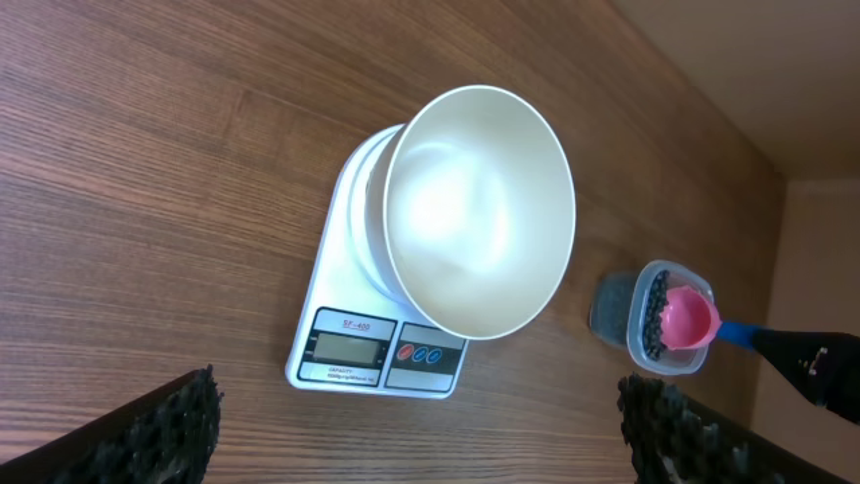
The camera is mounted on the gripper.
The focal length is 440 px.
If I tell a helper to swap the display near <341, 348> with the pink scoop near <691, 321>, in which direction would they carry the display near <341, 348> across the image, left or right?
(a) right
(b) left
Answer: a
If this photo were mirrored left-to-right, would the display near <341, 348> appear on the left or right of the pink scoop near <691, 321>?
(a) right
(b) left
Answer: a
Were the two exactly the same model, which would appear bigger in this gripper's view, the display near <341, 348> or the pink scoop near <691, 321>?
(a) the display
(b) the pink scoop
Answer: a
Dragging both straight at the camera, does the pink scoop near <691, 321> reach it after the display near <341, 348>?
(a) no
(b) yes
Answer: b
